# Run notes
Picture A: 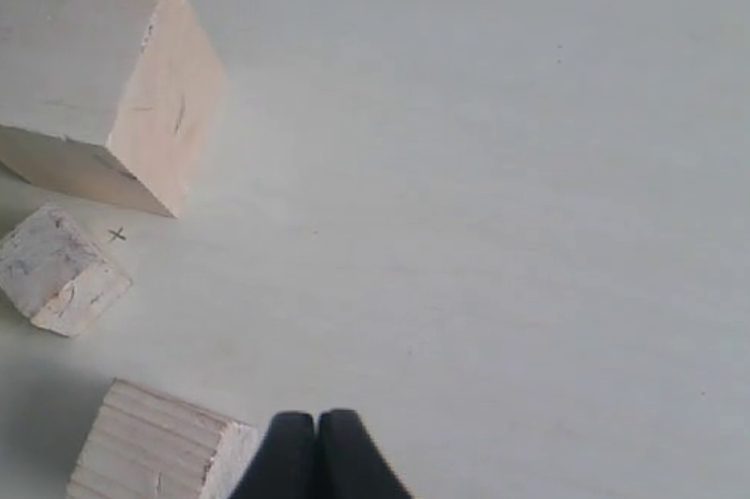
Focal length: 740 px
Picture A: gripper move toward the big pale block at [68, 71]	left by 0.092 metres; up by 0.041 metres; forward by 0.199 metres
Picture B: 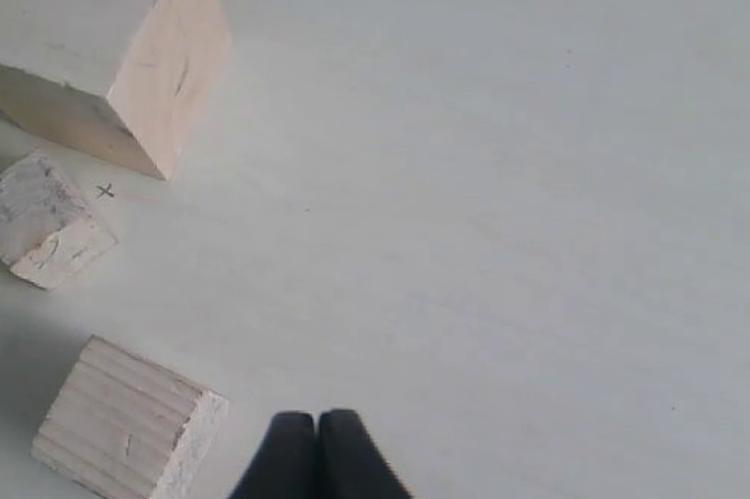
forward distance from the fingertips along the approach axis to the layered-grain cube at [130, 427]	0.133 metres
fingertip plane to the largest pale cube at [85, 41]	0.191 metres
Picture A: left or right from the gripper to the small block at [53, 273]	left
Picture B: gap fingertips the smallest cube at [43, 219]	0.223 metres
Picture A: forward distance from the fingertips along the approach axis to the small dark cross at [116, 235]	0.241 metres
